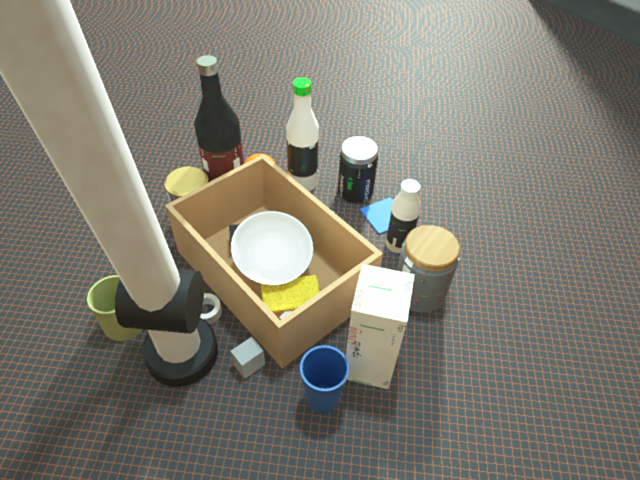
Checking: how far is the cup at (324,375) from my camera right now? 29.7 inches.
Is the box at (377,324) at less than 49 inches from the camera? Yes.
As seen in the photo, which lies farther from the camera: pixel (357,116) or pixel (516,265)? Pixel (357,116).
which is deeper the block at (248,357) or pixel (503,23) Pixel (503,23).
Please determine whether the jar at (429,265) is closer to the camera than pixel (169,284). No.
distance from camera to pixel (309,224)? 35.8 inches.
